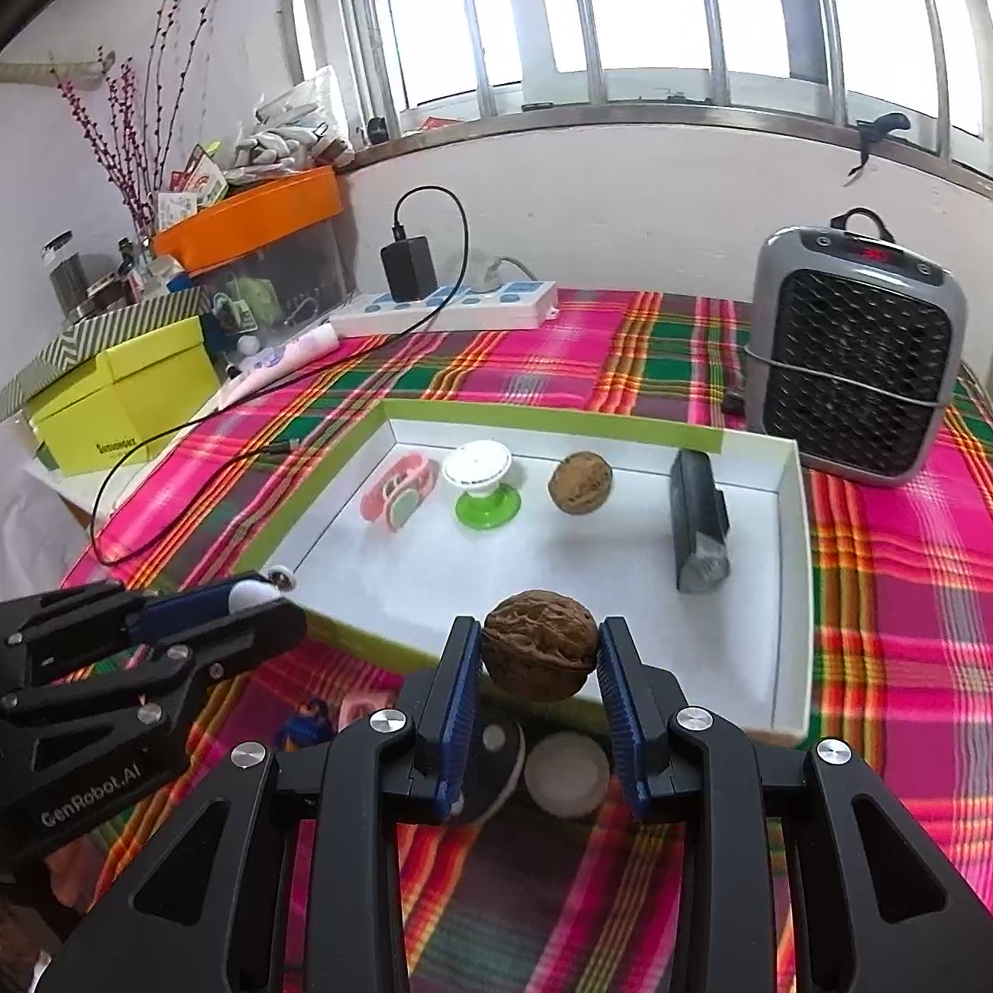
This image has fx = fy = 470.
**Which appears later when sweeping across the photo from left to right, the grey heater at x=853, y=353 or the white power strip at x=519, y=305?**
The grey heater

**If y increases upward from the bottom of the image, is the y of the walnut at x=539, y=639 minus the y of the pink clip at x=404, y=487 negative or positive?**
Negative

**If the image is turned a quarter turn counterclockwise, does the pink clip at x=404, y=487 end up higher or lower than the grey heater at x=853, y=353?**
Lower

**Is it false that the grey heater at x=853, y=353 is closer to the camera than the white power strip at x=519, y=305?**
No

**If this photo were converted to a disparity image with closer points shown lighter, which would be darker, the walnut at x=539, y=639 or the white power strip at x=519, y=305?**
The white power strip

